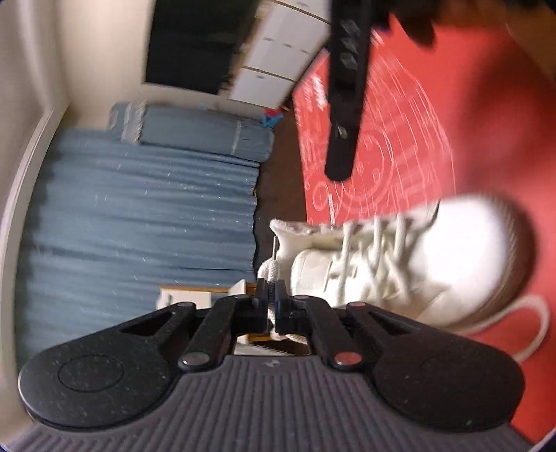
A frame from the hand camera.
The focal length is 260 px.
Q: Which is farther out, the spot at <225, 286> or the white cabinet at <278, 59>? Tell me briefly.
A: The more distant is the spot at <225, 286>.
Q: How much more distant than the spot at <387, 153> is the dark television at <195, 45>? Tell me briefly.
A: Approximately 1.37 metres.
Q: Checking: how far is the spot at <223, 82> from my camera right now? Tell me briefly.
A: I'd say 2.05 metres.
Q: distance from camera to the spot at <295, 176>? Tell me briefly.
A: Maybe 2.01 metres.
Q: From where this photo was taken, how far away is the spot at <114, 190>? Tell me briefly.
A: Roughly 2.22 metres from the viewpoint.
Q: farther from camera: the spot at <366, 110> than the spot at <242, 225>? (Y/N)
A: N.
